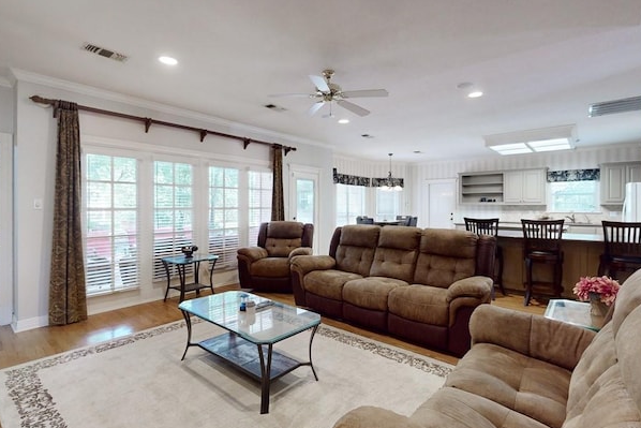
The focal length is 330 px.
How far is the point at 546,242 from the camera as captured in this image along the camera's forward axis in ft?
13.9

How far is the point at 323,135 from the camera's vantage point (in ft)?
20.8

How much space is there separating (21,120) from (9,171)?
1.87ft

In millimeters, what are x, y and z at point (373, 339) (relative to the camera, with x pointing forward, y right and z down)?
(3222, 524, 1232)

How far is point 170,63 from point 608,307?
13.2 ft

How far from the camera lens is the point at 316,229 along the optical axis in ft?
22.9

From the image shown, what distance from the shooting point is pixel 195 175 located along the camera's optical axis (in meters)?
5.02

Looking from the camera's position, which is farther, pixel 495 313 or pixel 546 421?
pixel 495 313

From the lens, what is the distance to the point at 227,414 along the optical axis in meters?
2.07

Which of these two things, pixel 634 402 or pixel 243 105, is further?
pixel 243 105

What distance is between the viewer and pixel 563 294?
435cm

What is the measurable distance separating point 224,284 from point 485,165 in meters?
7.04

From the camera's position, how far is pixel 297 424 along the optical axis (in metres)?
1.98

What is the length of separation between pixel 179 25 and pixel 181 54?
514mm

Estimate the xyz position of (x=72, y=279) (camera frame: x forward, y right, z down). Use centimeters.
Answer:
(372, -275, 73)

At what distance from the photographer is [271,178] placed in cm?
606

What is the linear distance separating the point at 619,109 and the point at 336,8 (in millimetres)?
3442

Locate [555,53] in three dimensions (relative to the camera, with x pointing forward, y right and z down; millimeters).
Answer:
(2889, 2074, -1415)

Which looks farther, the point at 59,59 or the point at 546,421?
the point at 59,59

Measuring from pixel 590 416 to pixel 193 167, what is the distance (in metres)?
5.05

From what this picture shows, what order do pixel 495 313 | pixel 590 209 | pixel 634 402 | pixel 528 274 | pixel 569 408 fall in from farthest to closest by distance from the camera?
pixel 590 209, pixel 528 274, pixel 495 313, pixel 569 408, pixel 634 402

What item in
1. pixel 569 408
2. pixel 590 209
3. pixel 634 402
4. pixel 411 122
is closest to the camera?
pixel 634 402

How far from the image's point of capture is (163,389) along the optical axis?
7.69ft
